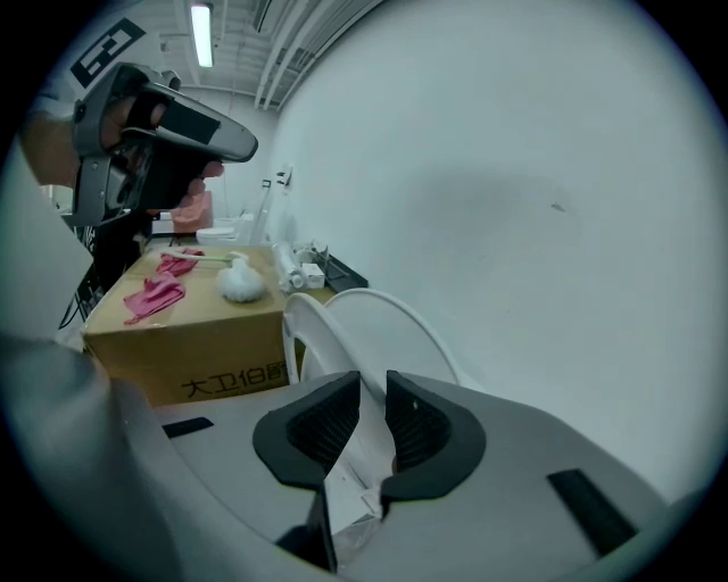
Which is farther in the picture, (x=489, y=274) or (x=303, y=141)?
(x=303, y=141)

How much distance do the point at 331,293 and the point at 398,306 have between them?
392 millimetres

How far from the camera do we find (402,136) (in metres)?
0.41

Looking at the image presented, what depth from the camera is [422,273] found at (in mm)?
410

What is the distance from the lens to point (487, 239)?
29.1cm

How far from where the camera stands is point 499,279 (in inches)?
11.00

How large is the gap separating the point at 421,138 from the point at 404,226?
260 mm

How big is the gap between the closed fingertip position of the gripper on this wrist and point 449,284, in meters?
0.32

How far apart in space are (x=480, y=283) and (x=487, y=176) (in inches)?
8.75

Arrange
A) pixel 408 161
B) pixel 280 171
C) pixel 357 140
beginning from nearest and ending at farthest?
pixel 408 161 → pixel 357 140 → pixel 280 171

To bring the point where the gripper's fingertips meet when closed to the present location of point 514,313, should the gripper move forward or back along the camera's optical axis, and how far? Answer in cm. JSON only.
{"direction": "forward", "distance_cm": 15.3}

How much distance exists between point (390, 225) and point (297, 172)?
1091 mm

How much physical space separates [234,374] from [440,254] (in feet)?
2.08

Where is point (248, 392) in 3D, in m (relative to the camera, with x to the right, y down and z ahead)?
(-0.381, 0.326, 0.436)

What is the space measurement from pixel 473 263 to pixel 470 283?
0.04 metres

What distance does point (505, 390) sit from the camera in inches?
10.36

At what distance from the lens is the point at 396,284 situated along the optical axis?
477 mm

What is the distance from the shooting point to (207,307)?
12.93 inches

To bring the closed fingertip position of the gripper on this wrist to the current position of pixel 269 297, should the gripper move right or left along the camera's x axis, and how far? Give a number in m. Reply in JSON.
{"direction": "left", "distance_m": 0.274}

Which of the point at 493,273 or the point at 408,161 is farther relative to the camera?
the point at 408,161

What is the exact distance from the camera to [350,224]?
621 mm

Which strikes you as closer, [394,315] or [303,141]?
[394,315]

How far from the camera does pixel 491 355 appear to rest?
291 millimetres

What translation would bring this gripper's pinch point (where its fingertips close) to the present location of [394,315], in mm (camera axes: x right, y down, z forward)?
(40, -22, 106)

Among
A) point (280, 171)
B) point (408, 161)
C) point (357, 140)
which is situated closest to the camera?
point (408, 161)

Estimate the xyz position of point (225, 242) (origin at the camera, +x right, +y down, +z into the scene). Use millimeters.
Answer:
(-1477, -499, 1454)

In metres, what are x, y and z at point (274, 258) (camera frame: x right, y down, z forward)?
(-0.407, -0.140, 0.690)
